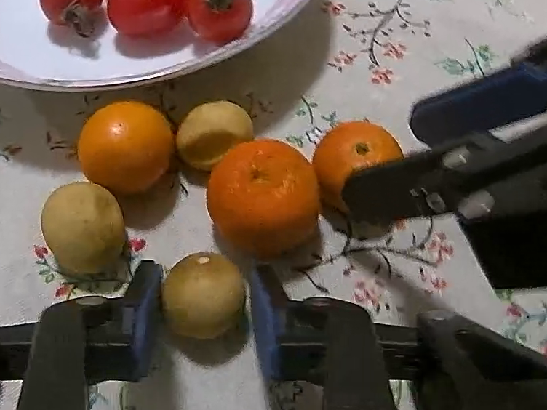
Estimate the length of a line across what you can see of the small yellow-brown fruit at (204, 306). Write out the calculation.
Real span ≈ 2.5 cm
Edges: (200, 253), (208, 340)
Apparent span = √((208 − 200)² + (340 − 253)²) = 87 px
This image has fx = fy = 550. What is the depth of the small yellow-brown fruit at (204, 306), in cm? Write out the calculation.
Depth = focal length × real span / apparent span = 550 × 2.5 / 87 = 15.8 cm
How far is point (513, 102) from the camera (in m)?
0.152
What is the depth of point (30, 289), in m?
0.172
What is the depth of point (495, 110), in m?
0.158
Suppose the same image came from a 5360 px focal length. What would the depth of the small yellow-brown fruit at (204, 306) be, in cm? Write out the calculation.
Depth = focal length × real span / apparent span = 5360 × 2.5 / 87 = 154.0 cm
